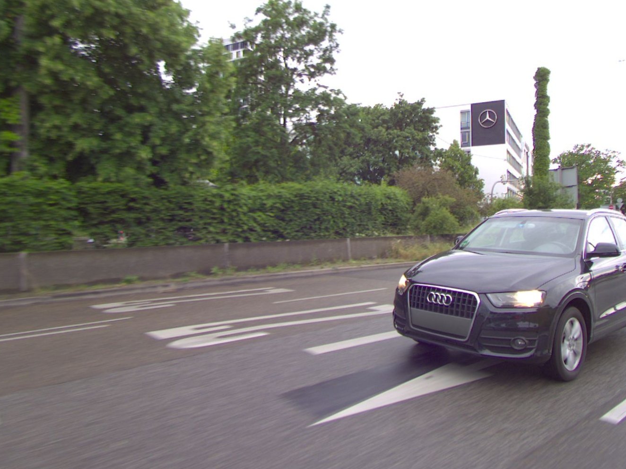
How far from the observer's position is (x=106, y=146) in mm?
12834

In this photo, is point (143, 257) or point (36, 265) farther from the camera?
point (143, 257)

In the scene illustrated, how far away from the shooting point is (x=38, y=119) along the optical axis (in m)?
11.7

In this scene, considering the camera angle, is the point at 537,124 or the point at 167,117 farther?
the point at 537,124

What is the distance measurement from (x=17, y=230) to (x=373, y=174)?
36.0 m

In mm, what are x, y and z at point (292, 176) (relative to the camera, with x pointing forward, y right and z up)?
(19243, -829, 2313)

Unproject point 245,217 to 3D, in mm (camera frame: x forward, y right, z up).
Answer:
(14702, -2089, 519)

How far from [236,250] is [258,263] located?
804 mm

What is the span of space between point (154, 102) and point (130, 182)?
2.55 meters

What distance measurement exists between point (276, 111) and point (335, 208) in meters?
4.53

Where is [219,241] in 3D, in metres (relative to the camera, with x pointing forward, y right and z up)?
(14.77, -2.92, -0.20)

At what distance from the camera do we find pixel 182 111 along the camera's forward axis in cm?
1376

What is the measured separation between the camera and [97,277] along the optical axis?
11199 millimetres

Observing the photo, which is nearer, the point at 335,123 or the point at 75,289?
the point at 75,289

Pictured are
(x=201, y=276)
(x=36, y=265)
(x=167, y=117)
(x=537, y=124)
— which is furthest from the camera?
(x=537, y=124)

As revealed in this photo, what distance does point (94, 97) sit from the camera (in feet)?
39.5

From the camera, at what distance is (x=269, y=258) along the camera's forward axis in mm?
14472

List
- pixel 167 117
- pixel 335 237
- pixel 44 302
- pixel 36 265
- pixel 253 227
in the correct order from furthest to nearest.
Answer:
pixel 335 237 > pixel 253 227 > pixel 167 117 > pixel 36 265 > pixel 44 302

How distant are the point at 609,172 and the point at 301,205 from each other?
76441mm

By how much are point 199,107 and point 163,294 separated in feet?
18.6

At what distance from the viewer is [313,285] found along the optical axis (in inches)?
449

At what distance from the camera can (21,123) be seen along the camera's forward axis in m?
11.6

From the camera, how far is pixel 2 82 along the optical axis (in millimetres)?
11957
